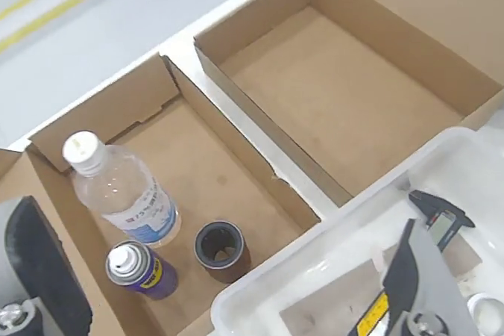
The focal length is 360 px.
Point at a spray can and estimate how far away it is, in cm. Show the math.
Location: (141, 270)
Endpoints: (133, 291), (152, 249)
Span in the image = √((152 - 133)² + (291 - 249)²) = 46 px
Actual span ≈ 4.4 cm
Distance = focal length × actual span / span in the image = 360 × 4.4 / 46 = 34.4 cm
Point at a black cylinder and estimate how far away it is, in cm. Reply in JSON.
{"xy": [230, 259], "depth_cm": 34.2}
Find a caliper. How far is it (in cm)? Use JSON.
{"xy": [443, 221], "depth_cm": 37.7}
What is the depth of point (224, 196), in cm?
44.8
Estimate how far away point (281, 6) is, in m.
0.53
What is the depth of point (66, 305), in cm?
10.7
